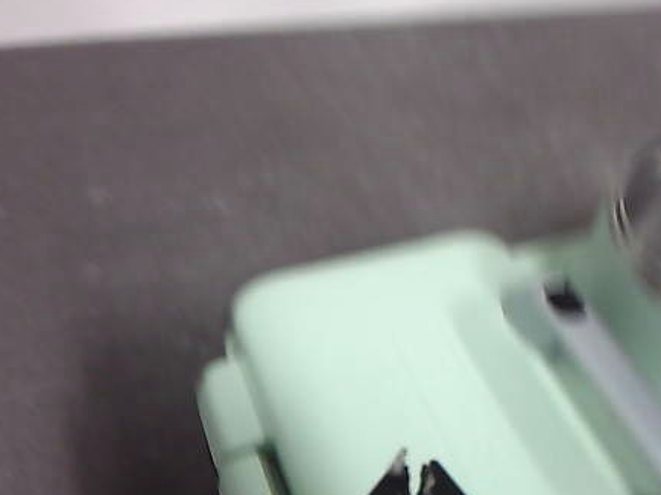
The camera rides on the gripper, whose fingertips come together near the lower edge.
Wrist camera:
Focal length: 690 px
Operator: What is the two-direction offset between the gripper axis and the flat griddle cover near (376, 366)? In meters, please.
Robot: Left: 0.020 meters, down: 0.067 meters.
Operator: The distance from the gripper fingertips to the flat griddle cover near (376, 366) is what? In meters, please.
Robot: Roughly 0.211 meters.
